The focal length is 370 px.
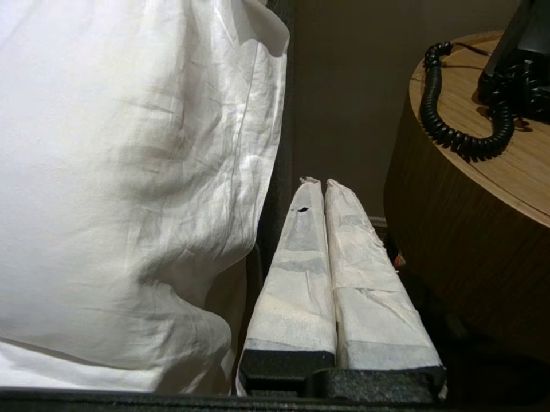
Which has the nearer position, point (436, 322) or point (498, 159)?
point (498, 159)

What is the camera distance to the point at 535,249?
0.278 meters

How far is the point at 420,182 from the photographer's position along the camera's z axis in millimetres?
367

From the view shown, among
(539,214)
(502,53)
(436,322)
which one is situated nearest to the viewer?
(539,214)

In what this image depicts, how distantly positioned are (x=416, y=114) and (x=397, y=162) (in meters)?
0.070

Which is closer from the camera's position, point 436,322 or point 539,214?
point 539,214

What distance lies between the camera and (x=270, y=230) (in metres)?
0.614

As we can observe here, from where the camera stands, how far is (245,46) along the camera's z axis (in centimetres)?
34.6

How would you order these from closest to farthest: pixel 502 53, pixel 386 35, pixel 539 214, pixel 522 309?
pixel 539 214 → pixel 522 309 → pixel 502 53 → pixel 386 35

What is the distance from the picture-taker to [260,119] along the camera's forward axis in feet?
1.159

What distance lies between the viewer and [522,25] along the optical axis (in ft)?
1.208

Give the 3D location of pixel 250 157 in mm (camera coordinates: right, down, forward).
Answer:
(-22, -46, 353)

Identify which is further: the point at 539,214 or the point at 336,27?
the point at 336,27

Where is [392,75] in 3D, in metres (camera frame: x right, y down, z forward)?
(0.218, -0.241, 0.682)

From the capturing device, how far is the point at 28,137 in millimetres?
230

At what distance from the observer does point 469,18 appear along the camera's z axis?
0.587 meters

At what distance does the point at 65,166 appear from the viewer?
0.738 feet

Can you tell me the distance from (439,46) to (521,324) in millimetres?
312

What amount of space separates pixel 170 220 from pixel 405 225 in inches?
10.60

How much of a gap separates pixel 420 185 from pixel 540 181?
10.1 cm

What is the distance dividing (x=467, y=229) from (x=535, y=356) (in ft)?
0.497

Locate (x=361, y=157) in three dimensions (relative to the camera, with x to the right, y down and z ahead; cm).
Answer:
(19.6, -11.0, 83.5)

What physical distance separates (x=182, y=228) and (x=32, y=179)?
93 mm
